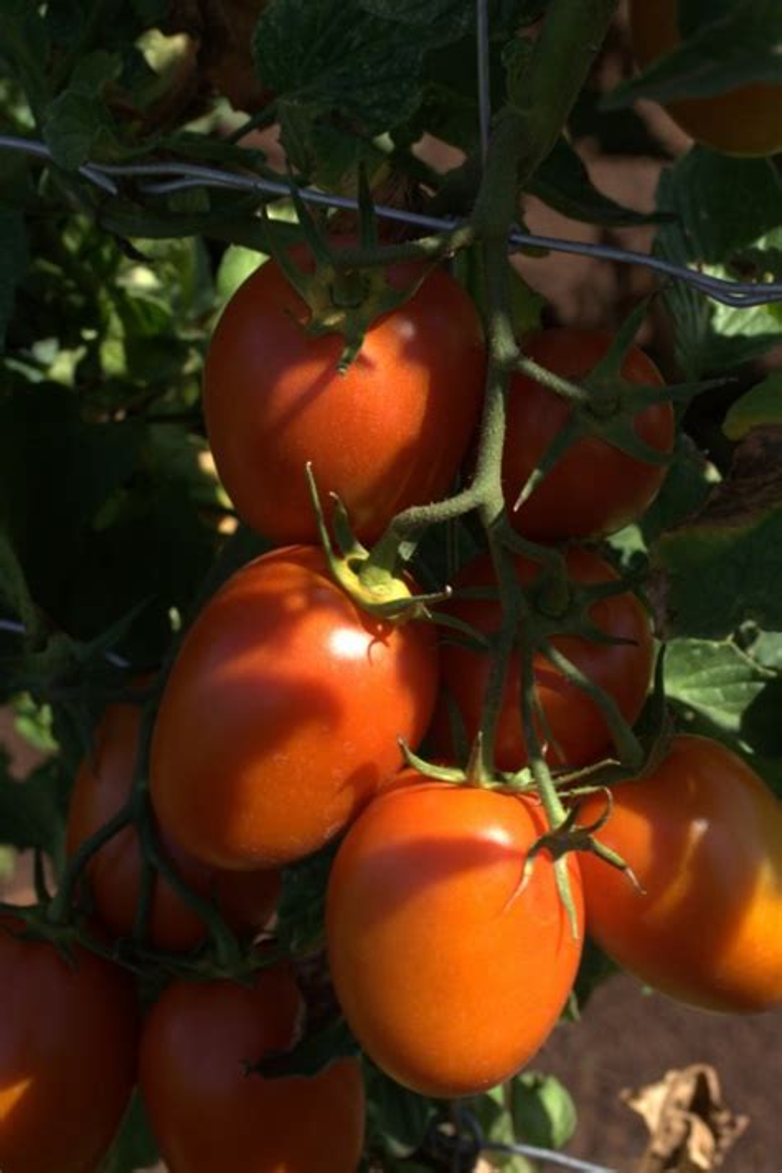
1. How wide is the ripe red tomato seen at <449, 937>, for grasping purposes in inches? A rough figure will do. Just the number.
2
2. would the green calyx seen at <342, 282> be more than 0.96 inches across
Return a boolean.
true
